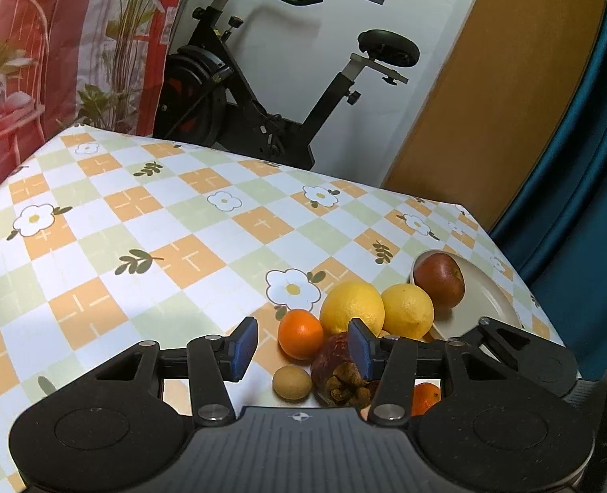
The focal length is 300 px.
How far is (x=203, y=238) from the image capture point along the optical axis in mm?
302

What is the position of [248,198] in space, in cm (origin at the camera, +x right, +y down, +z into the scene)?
(-7.2, -6.2, 38.5)

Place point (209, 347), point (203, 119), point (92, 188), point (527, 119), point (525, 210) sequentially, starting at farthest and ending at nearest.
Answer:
point (203, 119)
point (525, 210)
point (527, 119)
point (92, 188)
point (209, 347)

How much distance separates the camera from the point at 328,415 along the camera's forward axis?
0.059 meters

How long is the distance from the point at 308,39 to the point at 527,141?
0.966 meters

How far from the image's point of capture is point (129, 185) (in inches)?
12.76

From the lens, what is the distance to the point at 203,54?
918 mm

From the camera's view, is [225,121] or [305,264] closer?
[305,264]

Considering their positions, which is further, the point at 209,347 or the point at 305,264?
the point at 305,264

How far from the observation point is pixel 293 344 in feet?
0.715

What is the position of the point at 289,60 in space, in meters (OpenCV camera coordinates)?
(-0.059, -0.811, 1.127)

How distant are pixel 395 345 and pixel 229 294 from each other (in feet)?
0.633

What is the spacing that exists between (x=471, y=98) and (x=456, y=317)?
1.658ft

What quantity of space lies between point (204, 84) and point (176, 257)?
0.960 meters

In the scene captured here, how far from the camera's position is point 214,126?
42.64 inches

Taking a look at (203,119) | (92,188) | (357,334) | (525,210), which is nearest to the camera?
(357,334)

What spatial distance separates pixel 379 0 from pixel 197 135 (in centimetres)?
95.2

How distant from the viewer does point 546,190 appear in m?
0.566

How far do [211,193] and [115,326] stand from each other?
0.710ft

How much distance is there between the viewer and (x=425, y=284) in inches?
12.36

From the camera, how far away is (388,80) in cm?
85.3

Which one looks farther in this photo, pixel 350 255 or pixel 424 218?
pixel 424 218

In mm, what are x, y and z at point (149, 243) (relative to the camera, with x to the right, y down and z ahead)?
(-153, -4, 271)
